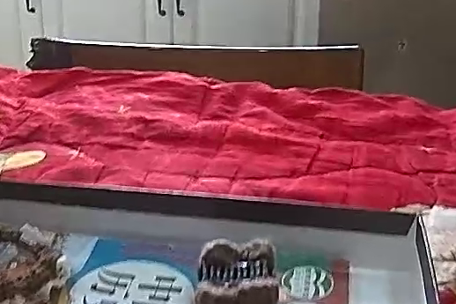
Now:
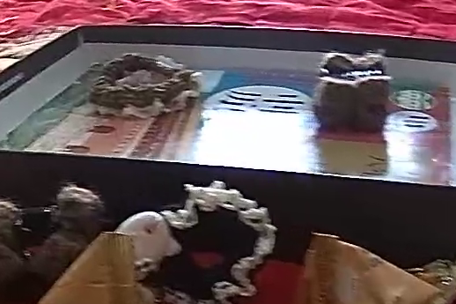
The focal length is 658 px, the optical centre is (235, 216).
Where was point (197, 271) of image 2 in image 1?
out of view
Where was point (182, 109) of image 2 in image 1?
[47, 302]
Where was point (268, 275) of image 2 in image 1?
out of view
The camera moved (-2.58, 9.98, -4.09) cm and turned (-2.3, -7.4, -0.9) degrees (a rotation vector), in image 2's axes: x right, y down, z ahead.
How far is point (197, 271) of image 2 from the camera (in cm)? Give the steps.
Same point in image 1: out of view, so can't triangulate
Depth ≈ 24.8 cm
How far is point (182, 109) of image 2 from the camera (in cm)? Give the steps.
Same point in image 1: (47, 302)
Lens distortion: too large to triangulate
Depth ≈ 41.3 cm
